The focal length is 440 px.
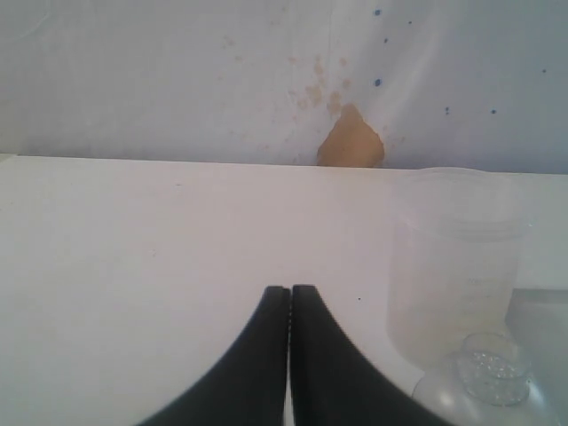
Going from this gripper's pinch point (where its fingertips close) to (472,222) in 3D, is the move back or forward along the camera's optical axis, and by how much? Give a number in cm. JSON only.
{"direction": "forward", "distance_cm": 17.8}

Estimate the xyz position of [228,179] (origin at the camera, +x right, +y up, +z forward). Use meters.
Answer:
(-0.085, 0.022, 0.690)

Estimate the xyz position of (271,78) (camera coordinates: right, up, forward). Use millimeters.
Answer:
(-18, 183, 698)

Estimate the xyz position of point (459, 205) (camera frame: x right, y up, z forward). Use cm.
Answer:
(12.8, -0.9, 31.8)

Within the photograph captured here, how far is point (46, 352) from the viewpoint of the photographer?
0.375 meters

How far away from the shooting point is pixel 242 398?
0.217ft

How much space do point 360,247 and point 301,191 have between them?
0.546 feet

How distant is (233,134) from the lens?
74.9 cm

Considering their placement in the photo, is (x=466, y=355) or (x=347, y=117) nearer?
(x=466, y=355)

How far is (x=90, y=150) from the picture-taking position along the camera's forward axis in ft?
2.591

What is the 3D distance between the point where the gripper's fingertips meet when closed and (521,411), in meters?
0.226

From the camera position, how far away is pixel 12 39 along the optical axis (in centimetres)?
70.9

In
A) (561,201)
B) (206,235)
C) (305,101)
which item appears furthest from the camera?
(305,101)

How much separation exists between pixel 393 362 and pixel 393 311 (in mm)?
41

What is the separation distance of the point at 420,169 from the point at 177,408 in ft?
2.394

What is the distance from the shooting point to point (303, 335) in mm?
90

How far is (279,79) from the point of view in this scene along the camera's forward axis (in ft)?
2.285

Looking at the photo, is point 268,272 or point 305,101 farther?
point 305,101

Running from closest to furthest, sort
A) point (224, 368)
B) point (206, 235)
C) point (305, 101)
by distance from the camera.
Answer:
1. point (224, 368)
2. point (206, 235)
3. point (305, 101)

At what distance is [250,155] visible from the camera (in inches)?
30.08

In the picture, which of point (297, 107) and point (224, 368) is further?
point (297, 107)

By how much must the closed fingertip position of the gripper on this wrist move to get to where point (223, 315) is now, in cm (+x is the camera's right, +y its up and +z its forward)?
(-5.8, -8.4, 29.5)

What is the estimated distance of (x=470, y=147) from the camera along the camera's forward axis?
0.719 meters

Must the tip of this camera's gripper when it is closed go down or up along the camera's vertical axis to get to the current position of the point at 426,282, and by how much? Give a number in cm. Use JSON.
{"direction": "down", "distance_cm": 3.2}

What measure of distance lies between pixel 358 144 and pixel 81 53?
18.62 inches

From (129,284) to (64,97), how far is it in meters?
0.441

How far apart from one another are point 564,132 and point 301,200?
1.424 ft
